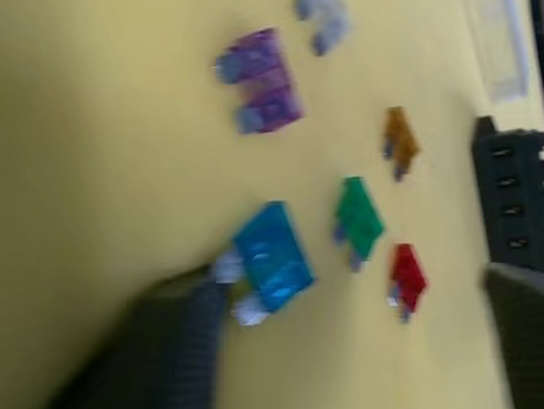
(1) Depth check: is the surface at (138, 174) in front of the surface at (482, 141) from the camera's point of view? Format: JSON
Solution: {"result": true}
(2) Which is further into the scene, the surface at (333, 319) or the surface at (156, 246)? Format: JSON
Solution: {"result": "surface at (333, 319)"}
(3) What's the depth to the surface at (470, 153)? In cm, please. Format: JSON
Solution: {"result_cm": 28.1}
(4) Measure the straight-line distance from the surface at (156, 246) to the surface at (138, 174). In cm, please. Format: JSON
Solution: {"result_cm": 1.1}
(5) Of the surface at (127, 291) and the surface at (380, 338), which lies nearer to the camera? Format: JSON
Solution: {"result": "surface at (127, 291)"}
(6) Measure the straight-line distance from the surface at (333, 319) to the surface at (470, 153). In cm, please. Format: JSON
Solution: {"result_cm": 18.7}
